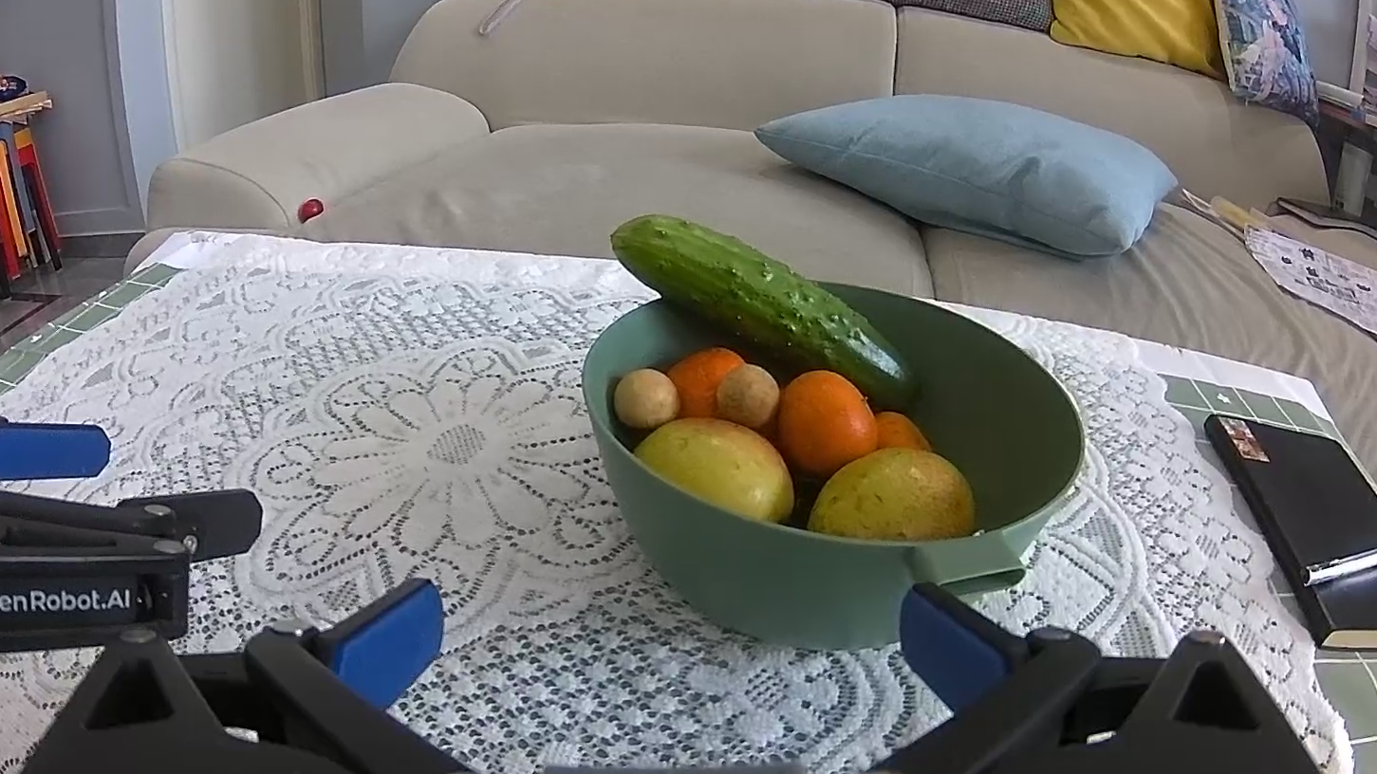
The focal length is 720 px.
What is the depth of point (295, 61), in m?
2.452
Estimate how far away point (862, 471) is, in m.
0.257
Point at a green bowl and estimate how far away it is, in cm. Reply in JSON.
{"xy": [1017, 387], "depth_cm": 28.9}
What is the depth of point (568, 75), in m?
1.209
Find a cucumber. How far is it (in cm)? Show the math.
Location: (761, 299)
Opposite edges: (627, 221), (910, 396)
Size in the image = sqrt((910 - 627)^2 + (396 - 221)^2) = 333 px
Actual size ≈ 15.5 cm
Distance from the camera = focal length * actual size / size in the image = 720 * 15.5 / 333 = 33.5 cm
